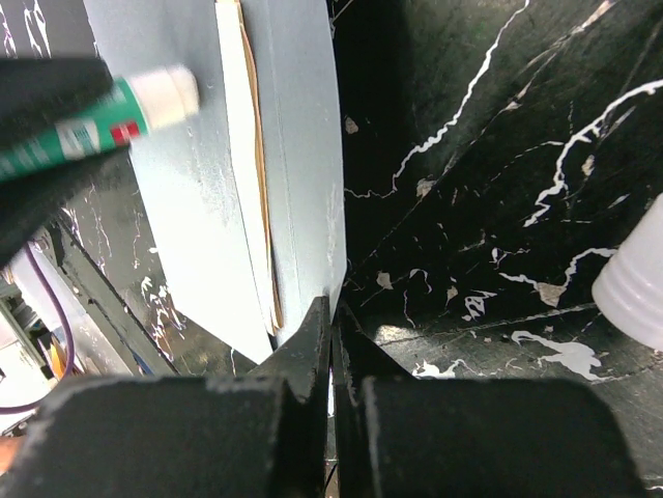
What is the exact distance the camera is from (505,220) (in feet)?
0.314

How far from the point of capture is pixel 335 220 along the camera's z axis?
0.426 ft

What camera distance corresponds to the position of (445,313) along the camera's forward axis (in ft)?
0.393

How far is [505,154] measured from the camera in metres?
0.089

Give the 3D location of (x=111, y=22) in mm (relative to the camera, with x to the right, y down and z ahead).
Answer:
(-92, -95, 165)

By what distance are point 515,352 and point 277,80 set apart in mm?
103

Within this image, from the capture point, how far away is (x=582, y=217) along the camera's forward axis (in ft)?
0.277

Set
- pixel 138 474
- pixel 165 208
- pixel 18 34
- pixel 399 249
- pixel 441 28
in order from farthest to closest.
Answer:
pixel 18 34
pixel 165 208
pixel 399 249
pixel 441 28
pixel 138 474

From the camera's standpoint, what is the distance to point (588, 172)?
80 mm

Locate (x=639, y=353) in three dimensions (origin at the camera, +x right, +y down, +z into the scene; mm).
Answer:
(67, 22, 89)

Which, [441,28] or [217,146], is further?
[217,146]

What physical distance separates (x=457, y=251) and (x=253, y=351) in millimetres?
139

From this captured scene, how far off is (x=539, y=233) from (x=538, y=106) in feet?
0.092

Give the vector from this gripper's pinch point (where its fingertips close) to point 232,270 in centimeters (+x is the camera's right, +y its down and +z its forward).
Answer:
(-4.6, -1.2, 3.7)

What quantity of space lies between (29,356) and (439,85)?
252.1cm

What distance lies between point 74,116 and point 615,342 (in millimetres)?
158

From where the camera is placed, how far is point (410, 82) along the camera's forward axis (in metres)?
0.096

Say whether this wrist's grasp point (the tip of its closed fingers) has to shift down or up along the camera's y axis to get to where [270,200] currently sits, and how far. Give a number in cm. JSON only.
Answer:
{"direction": "up", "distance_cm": 3.8}

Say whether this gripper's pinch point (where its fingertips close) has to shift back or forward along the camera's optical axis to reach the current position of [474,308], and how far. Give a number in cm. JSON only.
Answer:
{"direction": "back", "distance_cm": 3.7}

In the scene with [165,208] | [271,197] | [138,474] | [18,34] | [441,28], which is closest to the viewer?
[138,474]

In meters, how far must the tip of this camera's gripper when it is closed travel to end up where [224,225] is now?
0.061

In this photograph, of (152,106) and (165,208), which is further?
(165,208)

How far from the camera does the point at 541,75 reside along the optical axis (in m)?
0.078

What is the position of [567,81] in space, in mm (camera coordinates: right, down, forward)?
(44, -32, 76)

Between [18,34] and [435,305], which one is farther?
[18,34]

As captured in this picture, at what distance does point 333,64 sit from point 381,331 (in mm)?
87

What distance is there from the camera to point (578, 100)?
0.076 meters
